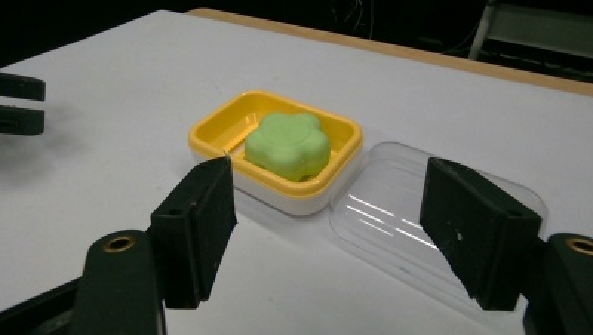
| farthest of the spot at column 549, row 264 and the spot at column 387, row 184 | The spot at column 387, row 184 |
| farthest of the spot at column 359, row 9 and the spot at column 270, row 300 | The spot at column 359, row 9 |
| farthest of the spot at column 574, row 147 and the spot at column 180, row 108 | The spot at column 180, row 108 |
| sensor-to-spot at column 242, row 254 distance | 22.2 centimetres |
